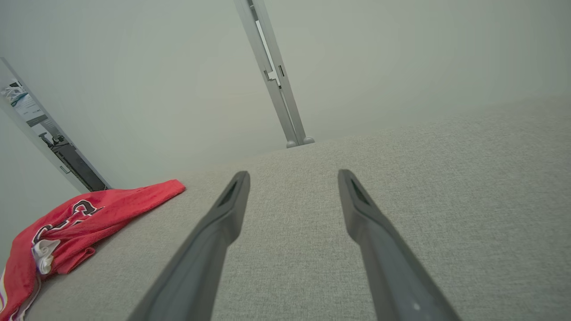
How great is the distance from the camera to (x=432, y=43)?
590 millimetres

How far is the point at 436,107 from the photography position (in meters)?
0.680

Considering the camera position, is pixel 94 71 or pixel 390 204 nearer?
pixel 390 204

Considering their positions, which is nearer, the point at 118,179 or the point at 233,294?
the point at 233,294

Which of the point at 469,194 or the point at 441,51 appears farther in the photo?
the point at 441,51

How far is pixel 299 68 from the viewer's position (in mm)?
687

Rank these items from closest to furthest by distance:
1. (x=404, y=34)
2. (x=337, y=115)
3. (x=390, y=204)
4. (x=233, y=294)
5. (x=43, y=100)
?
(x=233, y=294)
(x=390, y=204)
(x=404, y=34)
(x=337, y=115)
(x=43, y=100)

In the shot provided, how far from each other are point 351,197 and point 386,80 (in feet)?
2.260

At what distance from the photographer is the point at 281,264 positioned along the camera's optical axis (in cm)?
23.7

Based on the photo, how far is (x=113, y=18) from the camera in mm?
696

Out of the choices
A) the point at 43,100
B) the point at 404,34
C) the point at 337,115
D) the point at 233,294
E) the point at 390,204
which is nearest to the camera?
the point at 233,294

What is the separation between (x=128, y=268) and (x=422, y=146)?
1.571 feet

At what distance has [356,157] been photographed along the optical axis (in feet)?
1.179

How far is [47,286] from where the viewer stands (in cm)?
35.6

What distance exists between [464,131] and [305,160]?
0.254m

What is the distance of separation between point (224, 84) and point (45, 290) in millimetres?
664

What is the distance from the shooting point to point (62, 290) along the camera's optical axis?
1.095ft

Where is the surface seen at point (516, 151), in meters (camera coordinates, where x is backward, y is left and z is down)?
(-0.262, -0.288, -0.012)

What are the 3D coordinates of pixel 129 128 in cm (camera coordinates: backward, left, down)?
(-92.5, 66.3, -14.0)

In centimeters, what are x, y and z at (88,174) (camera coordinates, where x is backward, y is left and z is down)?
(-107.6, 98.4, 6.8)

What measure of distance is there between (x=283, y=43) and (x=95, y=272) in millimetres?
688

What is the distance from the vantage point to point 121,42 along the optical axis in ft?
2.409

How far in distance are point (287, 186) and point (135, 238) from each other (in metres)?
0.280
